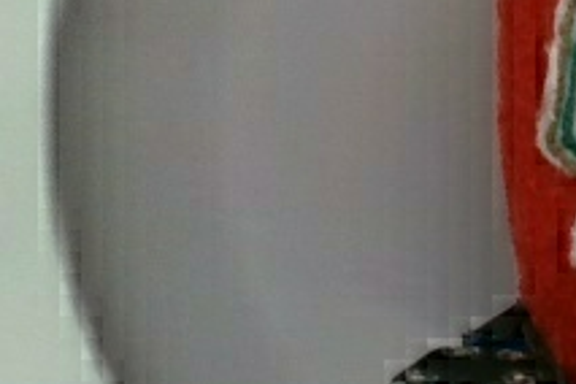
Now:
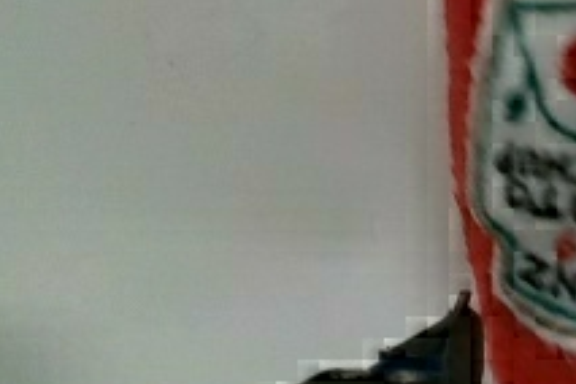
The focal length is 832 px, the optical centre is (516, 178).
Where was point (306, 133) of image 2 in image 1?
out of view
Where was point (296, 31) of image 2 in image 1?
out of view
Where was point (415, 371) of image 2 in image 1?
on the gripper
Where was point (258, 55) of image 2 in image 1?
out of view
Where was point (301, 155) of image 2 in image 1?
out of view
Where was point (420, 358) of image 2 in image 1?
on the gripper
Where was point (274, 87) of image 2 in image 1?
out of view
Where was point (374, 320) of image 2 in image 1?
out of view
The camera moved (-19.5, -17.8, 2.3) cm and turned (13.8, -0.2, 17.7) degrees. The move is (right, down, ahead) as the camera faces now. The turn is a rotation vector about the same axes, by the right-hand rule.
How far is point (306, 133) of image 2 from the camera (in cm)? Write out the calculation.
In image 1: out of view, so can't triangulate
Estimated depth ~ 20.2 cm
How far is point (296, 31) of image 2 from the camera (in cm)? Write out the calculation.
In image 1: out of view, so can't triangulate
Estimated depth ~ 20.4 cm
